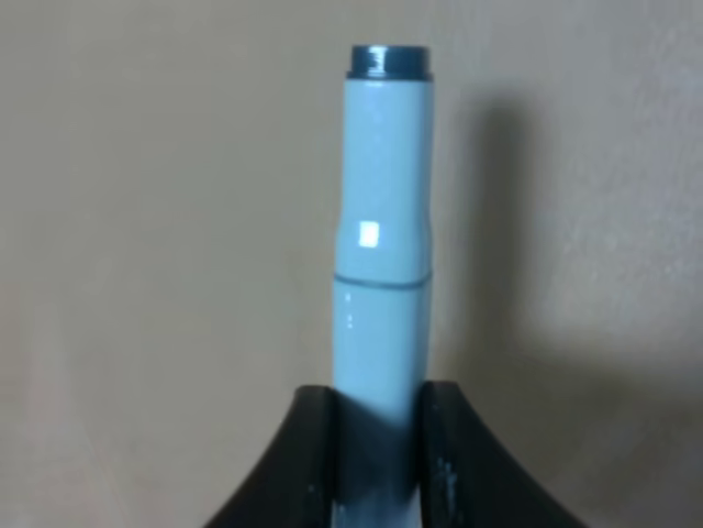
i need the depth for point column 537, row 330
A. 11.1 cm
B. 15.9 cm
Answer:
B. 15.9 cm
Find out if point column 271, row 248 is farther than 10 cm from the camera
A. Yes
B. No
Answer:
A. Yes
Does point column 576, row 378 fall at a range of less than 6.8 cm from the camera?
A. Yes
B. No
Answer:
B. No
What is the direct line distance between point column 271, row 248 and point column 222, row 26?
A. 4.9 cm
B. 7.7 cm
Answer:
A. 4.9 cm
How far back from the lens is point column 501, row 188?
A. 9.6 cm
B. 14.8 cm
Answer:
B. 14.8 cm
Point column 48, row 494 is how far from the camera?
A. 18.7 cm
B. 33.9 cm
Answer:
A. 18.7 cm
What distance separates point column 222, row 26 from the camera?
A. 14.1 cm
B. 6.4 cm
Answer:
A. 14.1 cm
